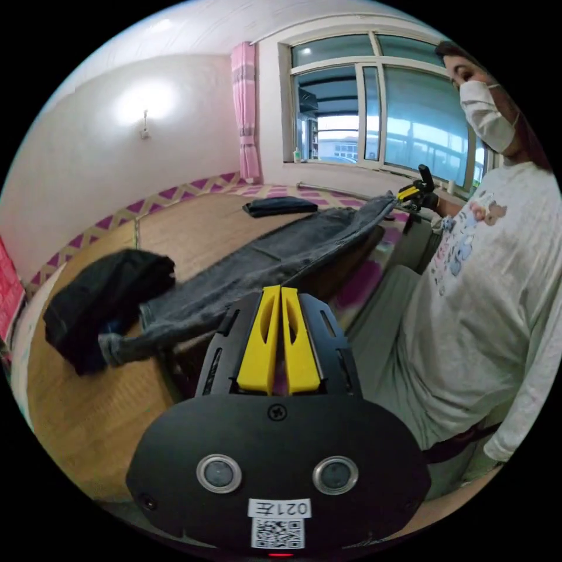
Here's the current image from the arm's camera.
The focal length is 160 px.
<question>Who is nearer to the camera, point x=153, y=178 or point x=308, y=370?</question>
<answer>Looks like point x=308, y=370.</answer>
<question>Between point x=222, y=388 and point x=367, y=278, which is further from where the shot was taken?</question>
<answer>Point x=367, y=278 sits farther back.</answer>
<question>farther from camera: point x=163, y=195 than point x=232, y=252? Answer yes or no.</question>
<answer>yes</answer>
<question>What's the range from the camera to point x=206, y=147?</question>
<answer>It's roughly 1.33 meters from the lens.</answer>
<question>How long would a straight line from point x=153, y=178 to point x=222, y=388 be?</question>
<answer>Roughly 2.01 meters in a straight line.</answer>
